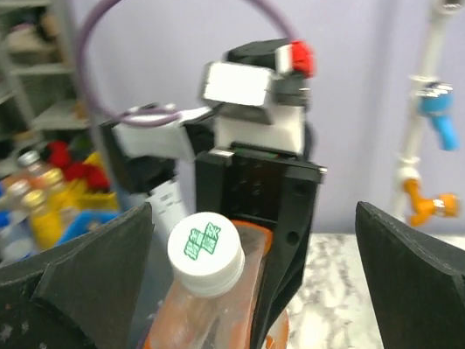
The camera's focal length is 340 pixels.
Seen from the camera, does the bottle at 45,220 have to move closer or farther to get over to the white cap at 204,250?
closer
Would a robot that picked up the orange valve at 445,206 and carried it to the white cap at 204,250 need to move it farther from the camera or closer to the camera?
closer
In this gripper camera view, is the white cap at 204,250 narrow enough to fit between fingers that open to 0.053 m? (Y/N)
Y
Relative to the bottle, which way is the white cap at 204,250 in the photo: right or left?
right
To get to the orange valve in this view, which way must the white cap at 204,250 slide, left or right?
right
